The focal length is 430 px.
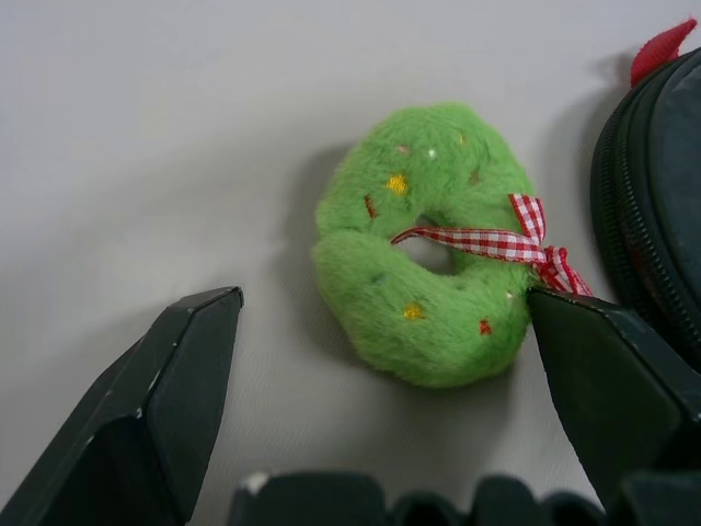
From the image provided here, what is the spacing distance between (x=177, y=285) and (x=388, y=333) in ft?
0.17

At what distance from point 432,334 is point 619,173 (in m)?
0.08

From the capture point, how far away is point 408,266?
0.318 ft

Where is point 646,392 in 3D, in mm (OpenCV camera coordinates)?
(43, 19, 63)

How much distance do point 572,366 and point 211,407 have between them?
0.221 ft

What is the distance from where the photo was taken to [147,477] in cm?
6.0

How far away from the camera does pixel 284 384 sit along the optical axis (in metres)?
0.10

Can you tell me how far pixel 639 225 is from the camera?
11.6 centimetres

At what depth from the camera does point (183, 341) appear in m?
0.07

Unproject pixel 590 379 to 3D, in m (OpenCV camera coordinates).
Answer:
(0.042, 0.020, 0.076)

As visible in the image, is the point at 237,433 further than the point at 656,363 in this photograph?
Yes

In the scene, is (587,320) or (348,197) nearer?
(587,320)

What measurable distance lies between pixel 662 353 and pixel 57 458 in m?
0.09

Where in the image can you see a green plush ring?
(422, 247)

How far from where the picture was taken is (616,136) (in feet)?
0.45

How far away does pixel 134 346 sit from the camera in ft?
0.23

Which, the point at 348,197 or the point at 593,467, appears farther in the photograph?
the point at 348,197

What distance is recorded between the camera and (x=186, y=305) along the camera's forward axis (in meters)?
0.08
